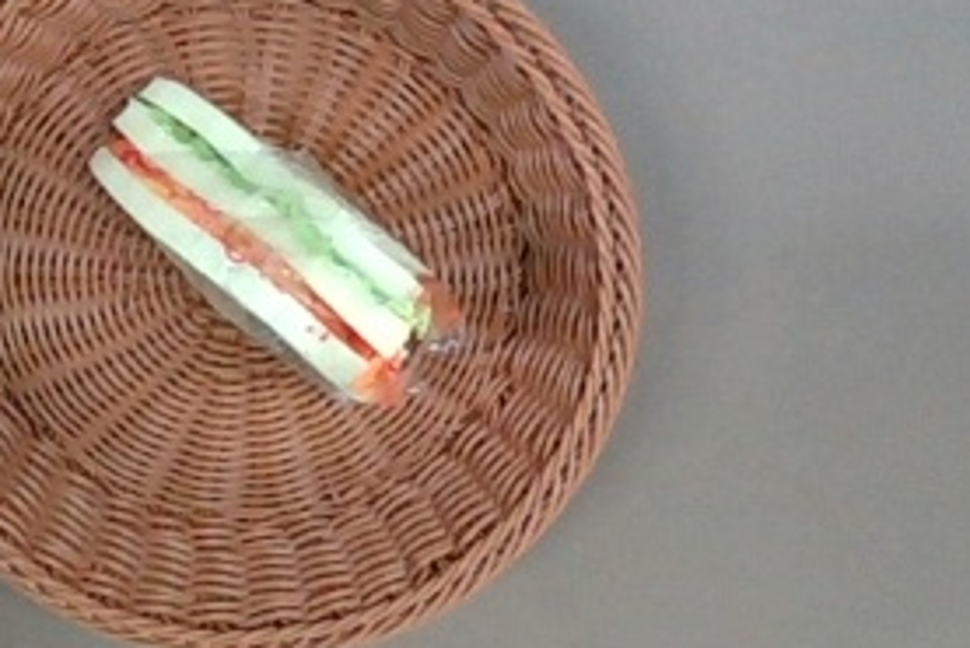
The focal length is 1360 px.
The sandwich and the basket: which one is nearer to the camera?

sandwich

For a 30 mm opening, is the sandwich narrow enough? Return a boolean.

False

Using depth, how far is the basket @ [124, 457] from the sandwich @ [239, 211]? Measure in millimeters. Leave out the unit.

143

